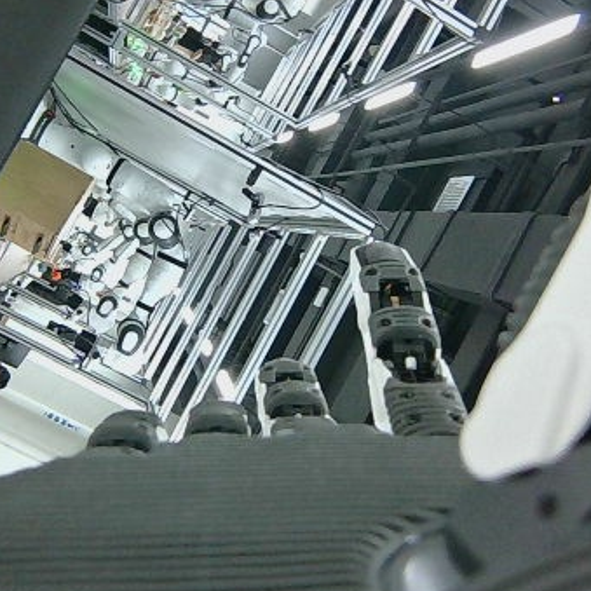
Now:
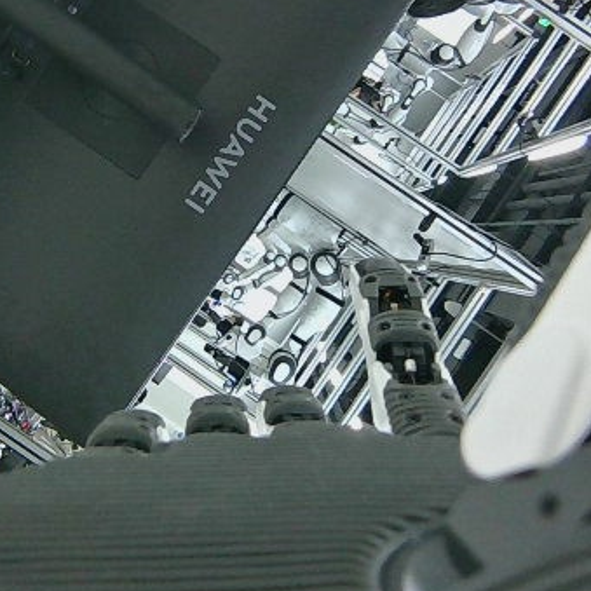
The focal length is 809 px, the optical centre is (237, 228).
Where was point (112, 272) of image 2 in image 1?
out of view
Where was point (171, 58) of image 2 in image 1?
out of view
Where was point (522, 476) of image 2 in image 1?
on the gripper
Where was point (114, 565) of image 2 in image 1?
on the gripper
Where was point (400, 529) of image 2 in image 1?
on the gripper
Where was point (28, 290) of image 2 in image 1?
out of view
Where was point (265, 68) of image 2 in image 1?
out of view
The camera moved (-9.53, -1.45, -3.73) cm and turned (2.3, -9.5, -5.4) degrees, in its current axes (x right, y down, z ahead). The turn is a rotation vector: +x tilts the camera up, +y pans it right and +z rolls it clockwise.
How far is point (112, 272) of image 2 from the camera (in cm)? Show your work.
In image 1: out of view, so can't triangulate
Depth by eye ≈ 65.5 cm
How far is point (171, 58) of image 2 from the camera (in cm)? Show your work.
In image 1: out of view, so can't triangulate
Depth by eye ≈ 65.6 cm
